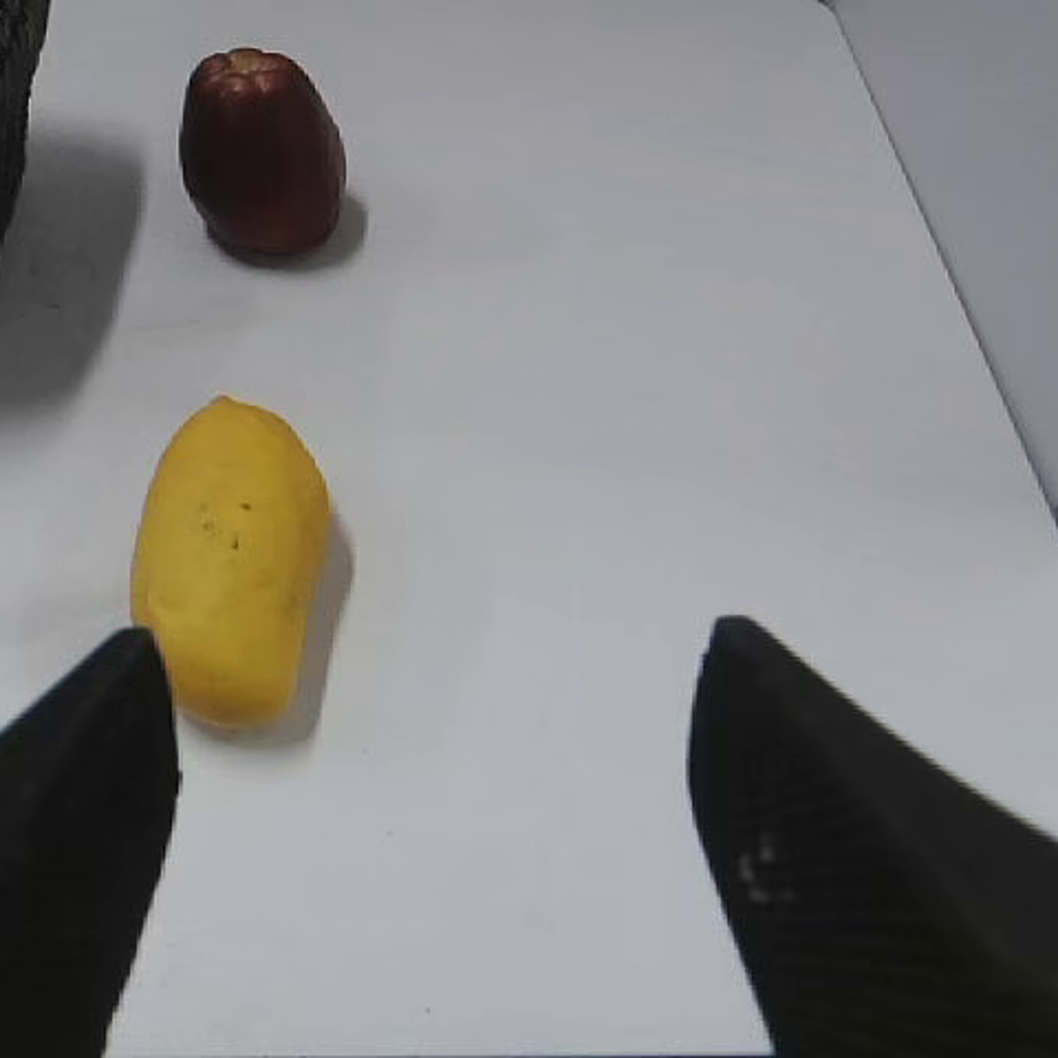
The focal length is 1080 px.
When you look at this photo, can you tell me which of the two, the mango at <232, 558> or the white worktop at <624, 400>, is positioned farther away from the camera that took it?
the white worktop
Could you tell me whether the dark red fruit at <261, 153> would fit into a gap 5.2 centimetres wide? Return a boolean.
false
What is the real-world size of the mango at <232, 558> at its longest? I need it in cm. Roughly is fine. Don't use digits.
eleven centimetres
